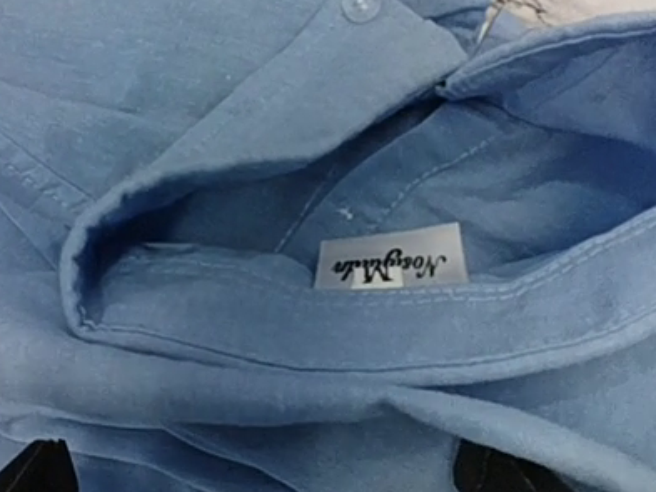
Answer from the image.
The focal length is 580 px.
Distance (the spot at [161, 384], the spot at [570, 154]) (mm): 130
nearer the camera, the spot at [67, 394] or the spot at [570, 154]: spot at [67, 394]
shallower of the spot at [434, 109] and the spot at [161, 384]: spot at [161, 384]
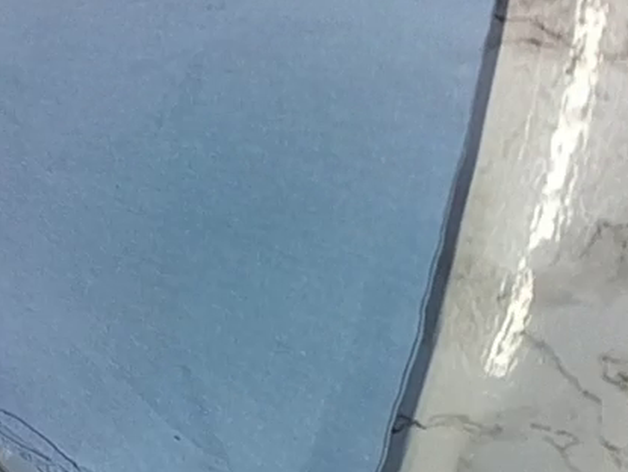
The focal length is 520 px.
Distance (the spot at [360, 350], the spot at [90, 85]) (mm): 156
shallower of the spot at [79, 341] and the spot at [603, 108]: spot at [603, 108]
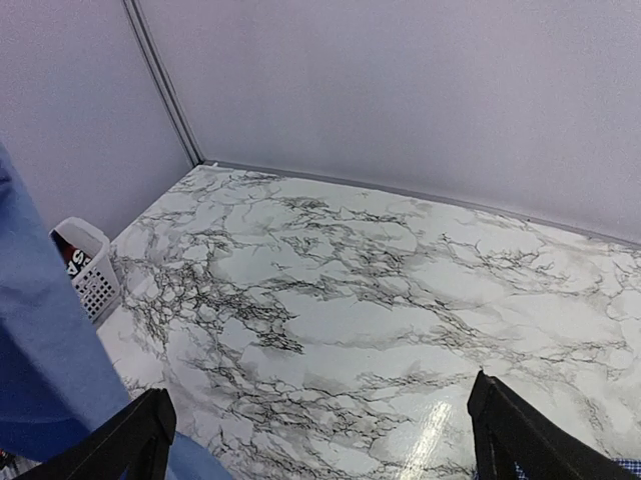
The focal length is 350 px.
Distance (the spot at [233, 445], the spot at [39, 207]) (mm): 633
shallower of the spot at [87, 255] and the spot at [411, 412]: spot at [411, 412]
